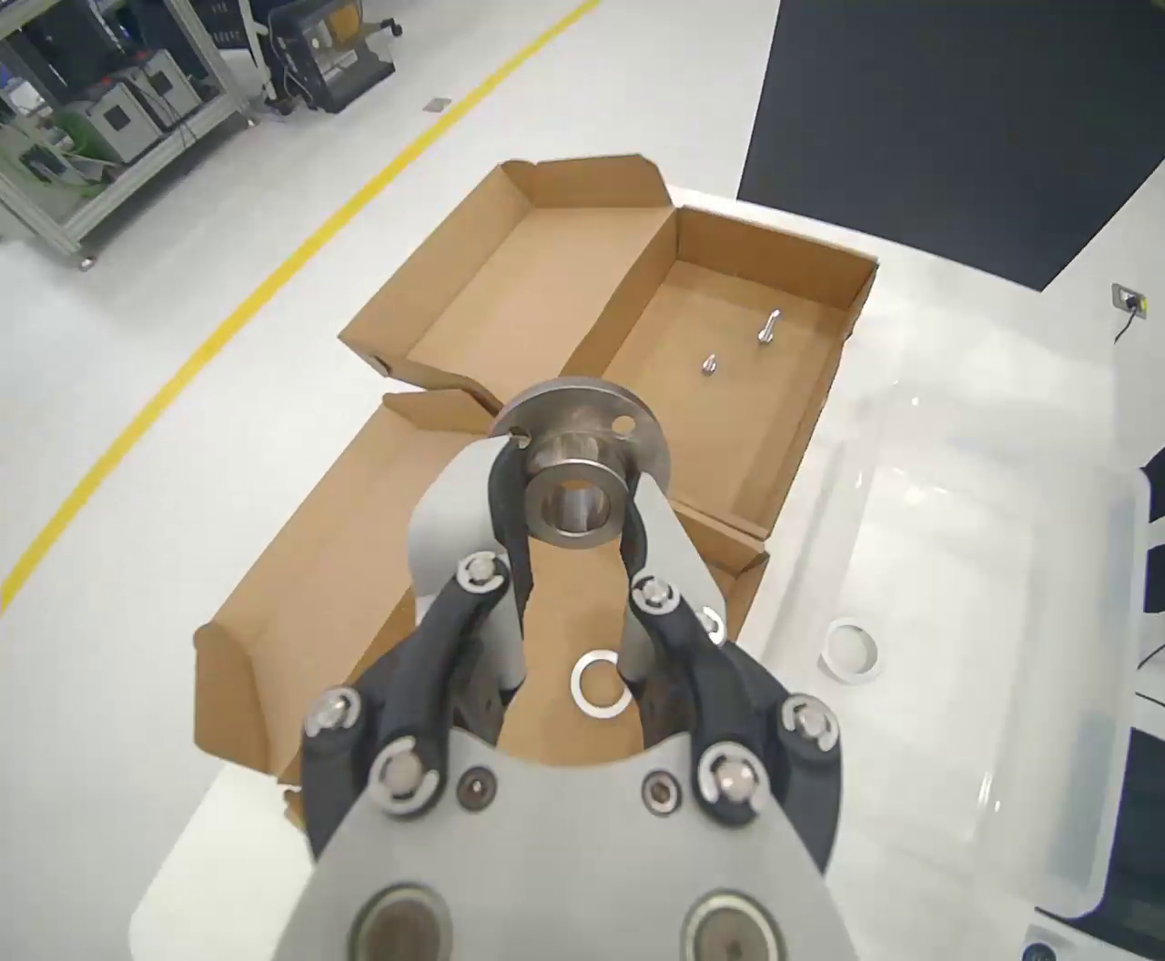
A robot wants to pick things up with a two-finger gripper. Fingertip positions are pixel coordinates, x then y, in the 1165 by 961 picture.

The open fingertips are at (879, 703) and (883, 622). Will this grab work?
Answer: No

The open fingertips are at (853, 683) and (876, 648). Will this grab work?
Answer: No

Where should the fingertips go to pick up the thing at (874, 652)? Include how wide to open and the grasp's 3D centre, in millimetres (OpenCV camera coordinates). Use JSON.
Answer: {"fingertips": [[846, 650], [885, 683]], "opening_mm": 35, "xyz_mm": [232, 140, 330]}

